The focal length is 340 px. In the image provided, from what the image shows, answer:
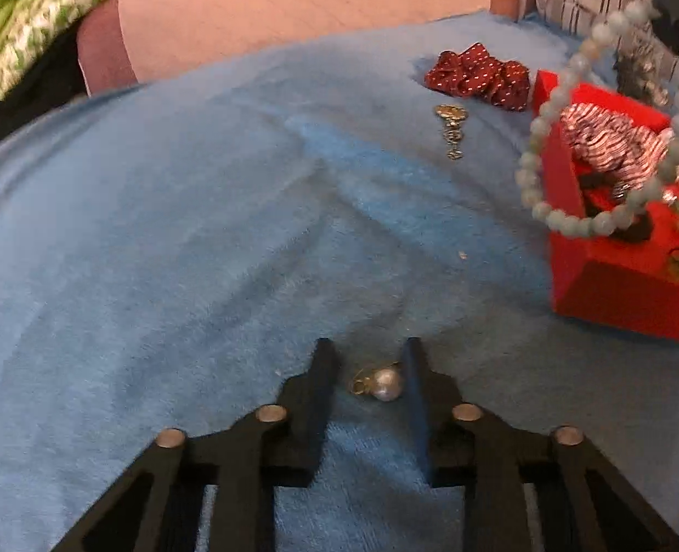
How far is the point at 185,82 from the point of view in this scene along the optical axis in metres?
0.33

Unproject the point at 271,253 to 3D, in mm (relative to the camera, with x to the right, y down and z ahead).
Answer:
(-33, -11, 161)

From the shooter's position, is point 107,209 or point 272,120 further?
point 272,120

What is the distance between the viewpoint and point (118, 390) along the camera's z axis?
123 mm

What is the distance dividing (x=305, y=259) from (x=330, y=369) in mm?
64

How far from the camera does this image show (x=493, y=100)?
23.6 centimetres

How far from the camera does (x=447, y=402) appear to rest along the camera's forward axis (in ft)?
0.28

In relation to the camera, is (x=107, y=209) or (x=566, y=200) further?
(x=107, y=209)

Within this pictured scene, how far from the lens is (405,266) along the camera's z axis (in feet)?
0.50

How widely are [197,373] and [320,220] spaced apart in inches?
3.74

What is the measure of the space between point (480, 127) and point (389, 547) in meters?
0.26

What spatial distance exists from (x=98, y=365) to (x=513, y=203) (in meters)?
0.24

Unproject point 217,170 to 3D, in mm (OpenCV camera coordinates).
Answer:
(-82, -69, 206)

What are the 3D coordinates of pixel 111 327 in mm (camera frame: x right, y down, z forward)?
(-117, 27, 142)

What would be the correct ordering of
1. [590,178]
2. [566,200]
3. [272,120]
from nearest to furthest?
[566,200] → [590,178] → [272,120]

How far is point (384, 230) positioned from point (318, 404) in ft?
0.33

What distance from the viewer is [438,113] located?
0.755 feet

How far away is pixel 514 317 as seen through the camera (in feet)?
0.42

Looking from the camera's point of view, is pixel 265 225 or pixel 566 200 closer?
pixel 566 200

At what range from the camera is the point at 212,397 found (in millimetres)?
121

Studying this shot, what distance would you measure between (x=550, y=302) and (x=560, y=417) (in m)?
0.05

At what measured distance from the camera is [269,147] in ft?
0.70

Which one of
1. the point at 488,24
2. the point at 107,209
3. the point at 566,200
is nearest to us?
the point at 566,200
